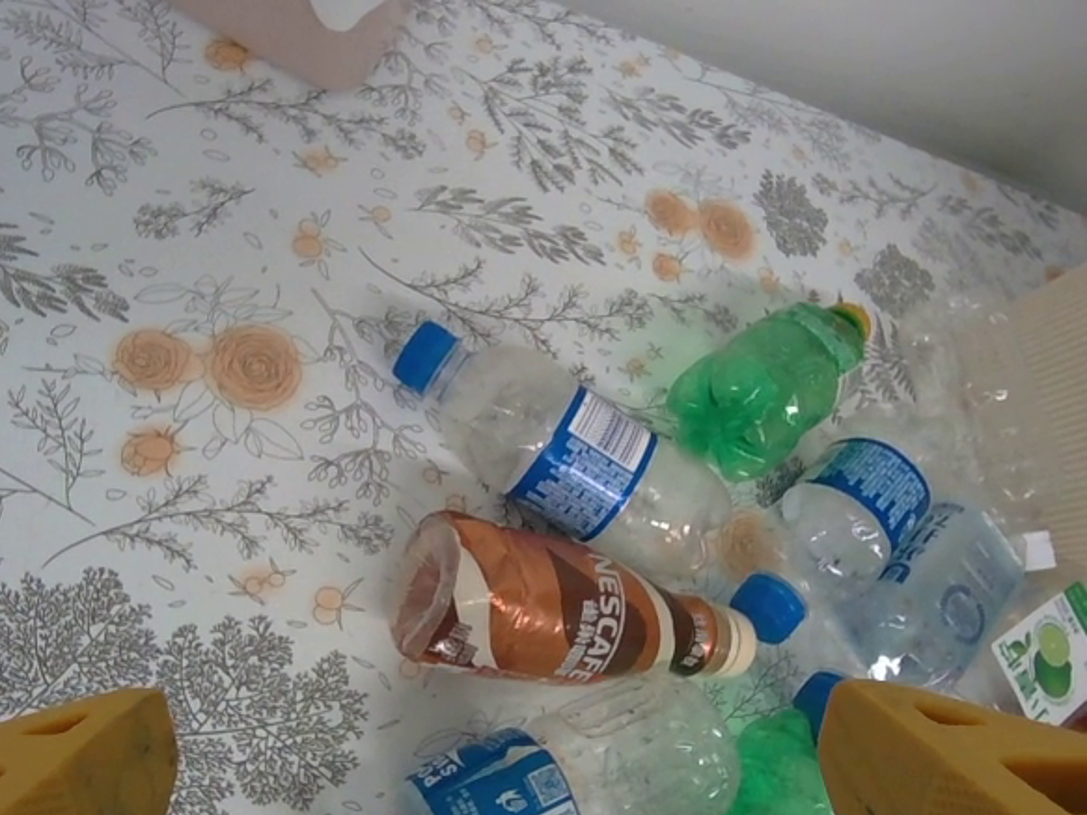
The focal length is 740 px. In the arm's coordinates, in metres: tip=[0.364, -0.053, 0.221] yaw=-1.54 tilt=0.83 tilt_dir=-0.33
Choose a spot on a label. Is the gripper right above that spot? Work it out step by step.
Label: at (496, 793)
Where the gripper would land: (298, 703)
Error right in the picture ≈ 0.060 m
Error up in the picture ≈ -0.029 m
Picture right, in the arm's axes = (cos(yaw), sin(yaw)) = (cos(-1.54), sin(-1.54)) = (0.031, -1.000)
Picture up, in the arm's axes = (-sin(yaw), cos(yaw)) = (1.000, 0.031)
Move = error right · picture right + error up · picture up = 0.060 · (0.031, -1.000) + (-0.029) · (1.000, 0.031) = (-0.027, -0.061) m
Goal = tip + move = (0.364, -0.053) + (-0.027, -0.061) = (0.337, -0.114) m
Distance to move = √((-0.027)² + (-0.061)²) = 0.067 m
Lined up (within 0.02 m)? 0.067 ≥ 0.02, so no
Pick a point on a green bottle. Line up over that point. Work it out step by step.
Green bottle: at (757, 392)
Where the gripper would land: (298, 703)
Error right in the picture ≈ 0.186 m
Error up in the picture ≈ 0.130 m
Picture right, in the arm's axes = (cos(yaw), sin(yaw)) = (cos(-1.54), sin(-1.54)) = (0.031, -1.000)
Picture up, in the arm's axes = (-sin(yaw), cos(yaw)) = (1.000, 0.031)
Move = error right · picture right + error up · picture up = 0.186 · (0.031, -1.000) + 0.130 · (1.000, 0.031) = (0.136, -0.182) m
Goal = tip + move = (0.364, -0.053) + (0.136, -0.182) = (0.500, -0.235) m
Distance to move = √(0.136² + (-0.182)²) = 0.227 m
Lined up before moving (within 0.02 m)? 0.227 ≥ 0.02, so no
